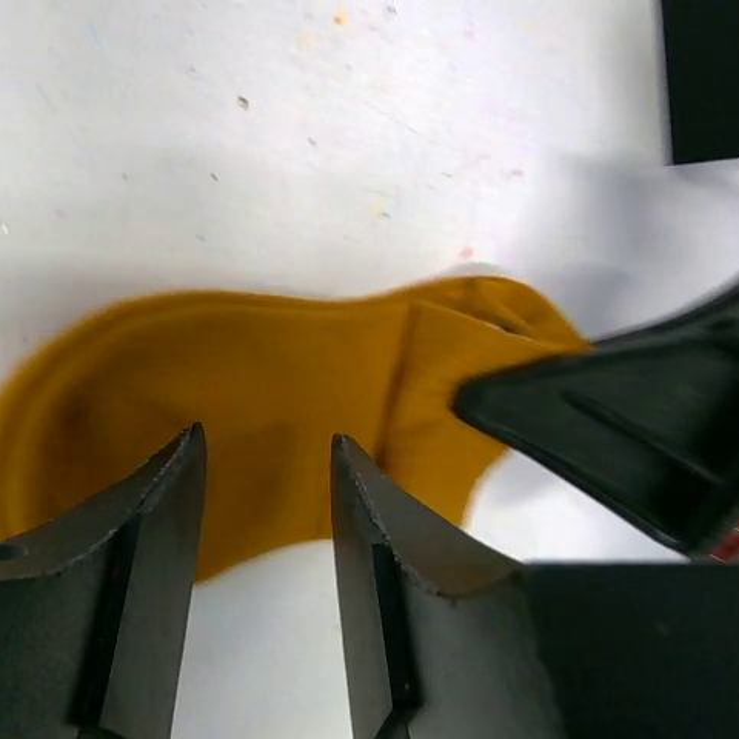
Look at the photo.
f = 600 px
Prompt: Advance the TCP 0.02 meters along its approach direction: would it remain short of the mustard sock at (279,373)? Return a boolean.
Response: true

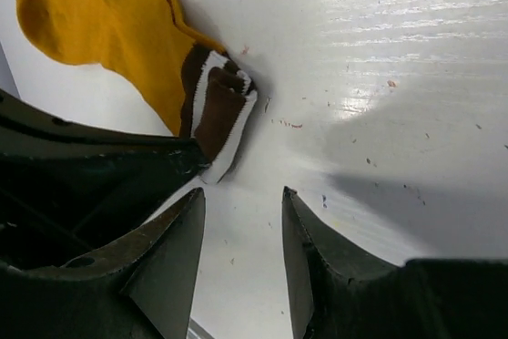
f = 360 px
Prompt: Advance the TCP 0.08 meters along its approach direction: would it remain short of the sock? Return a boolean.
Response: true

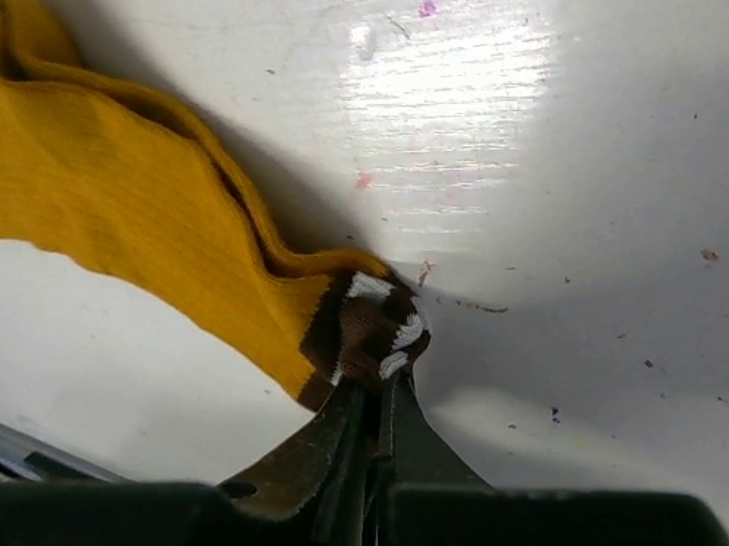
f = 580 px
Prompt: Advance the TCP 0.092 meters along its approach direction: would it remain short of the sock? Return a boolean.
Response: false

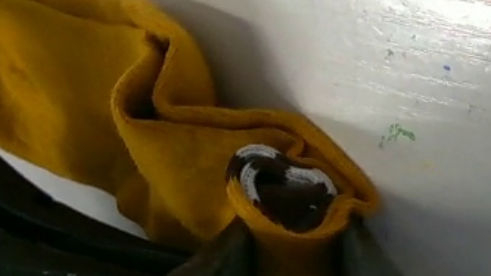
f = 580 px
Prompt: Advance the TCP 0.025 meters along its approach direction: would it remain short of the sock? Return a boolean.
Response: true

